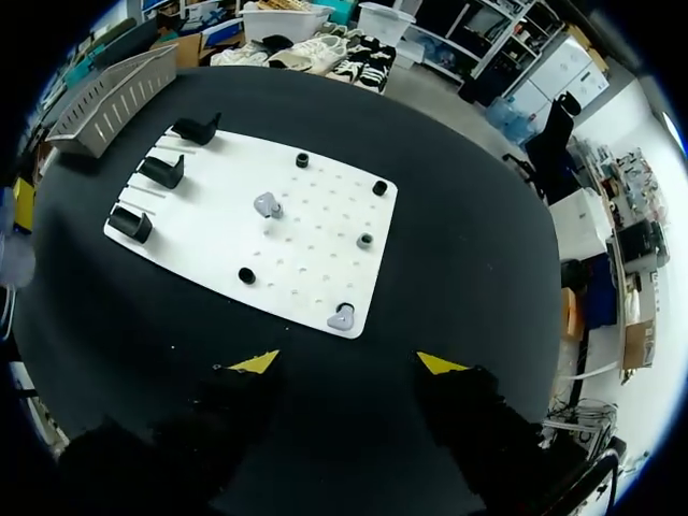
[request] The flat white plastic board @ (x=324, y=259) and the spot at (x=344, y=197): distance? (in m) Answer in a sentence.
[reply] The vector from the flat white plastic board @ (x=324, y=259) to the spot at (x=344, y=197) has a length of 0.064 m.
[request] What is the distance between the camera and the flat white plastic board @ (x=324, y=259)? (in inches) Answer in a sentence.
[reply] Seen from the camera, the flat white plastic board @ (x=324, y=259) lies at a depth of 7.3 in.
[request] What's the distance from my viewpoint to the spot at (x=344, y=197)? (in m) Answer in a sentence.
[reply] The estimated depth of the spot at (x=344, y=197) from the camera is 0.205 m.
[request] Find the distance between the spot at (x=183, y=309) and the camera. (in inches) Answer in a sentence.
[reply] In camera coordinates, the spot at (x=183, y=309) has a depth of 6.1 in.
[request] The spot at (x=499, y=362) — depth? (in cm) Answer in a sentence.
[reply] The estimated depth of the spot at (x=499, y=362) from the camera is 21.3 cm.
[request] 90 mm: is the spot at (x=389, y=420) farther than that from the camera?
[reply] yes
